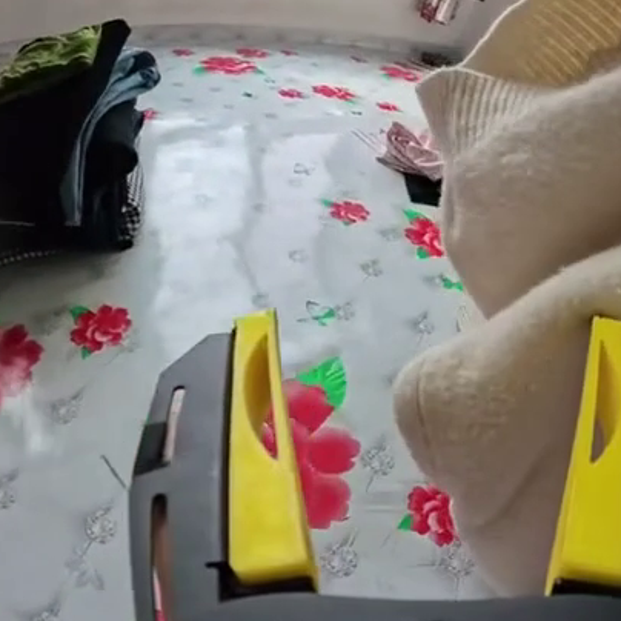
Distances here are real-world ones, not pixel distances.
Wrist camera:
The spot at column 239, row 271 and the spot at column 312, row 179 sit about 35.3 centimetres from each other.
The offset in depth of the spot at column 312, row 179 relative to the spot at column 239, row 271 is 24.3 centimetres.
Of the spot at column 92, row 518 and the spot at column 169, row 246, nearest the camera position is the spot at column 92, row 518.
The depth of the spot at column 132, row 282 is 66.2 centimetres.
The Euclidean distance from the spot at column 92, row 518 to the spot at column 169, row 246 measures 44.9 centimetres.
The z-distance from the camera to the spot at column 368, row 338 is 63.2 centimetres.
